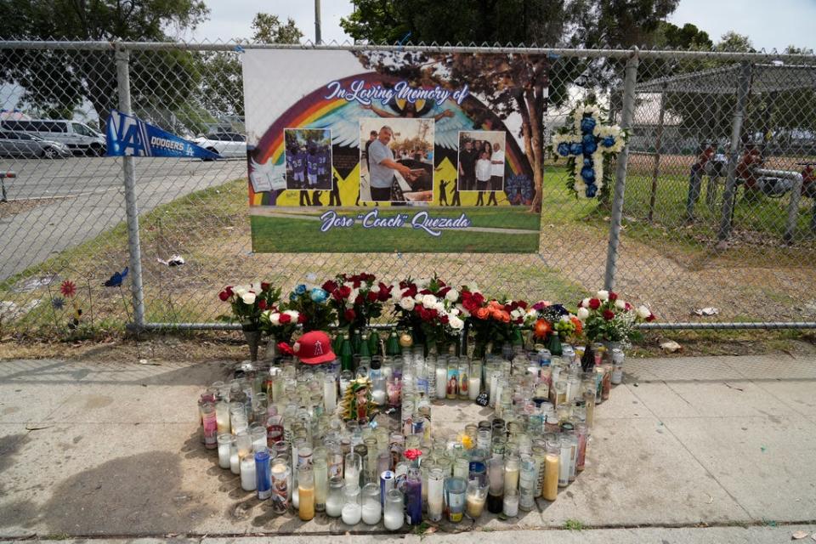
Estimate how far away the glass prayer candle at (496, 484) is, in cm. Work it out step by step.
Edges: (495, 455), (495, 514)
Actual span ≈ 30.1 cm
Apparent span = 514 - 455 = 59 px
Focal length ≈ 570 px
Depth = focal length · actual span / apparent span = 570 · 30.1 / 59 = 290.8 cm
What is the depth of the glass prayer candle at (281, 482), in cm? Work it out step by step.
Edges: (280, 458), (281, 512)
Actual span ≈ 27.8 cm
Apparent span = √((281 - 280)² + (512 - 458)²) = 54 px
Depth = focal length · actual span / apparent span = 570 · 27.8 / 54 = 293.4 cm
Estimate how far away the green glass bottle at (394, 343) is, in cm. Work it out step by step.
Edges: (393, 330), (393, 356)
Actual span ≈ 20.7 cm
Apparent span = 356 - 330 = 26 px
Depth = focal length · actual span / apparent span = 570 · 20.7 / 26 = 453.8 cm
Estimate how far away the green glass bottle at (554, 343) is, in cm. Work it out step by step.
Edges: (555, 332), (554, 355)
Actual span ≈ 17.6 cm
Apparent span = √((555 - 554)² + (355 - 332)²) = 23 px
Depth = focal length · actual span / apparent span = 570 · 17.6 / 23 = 436.2 cm
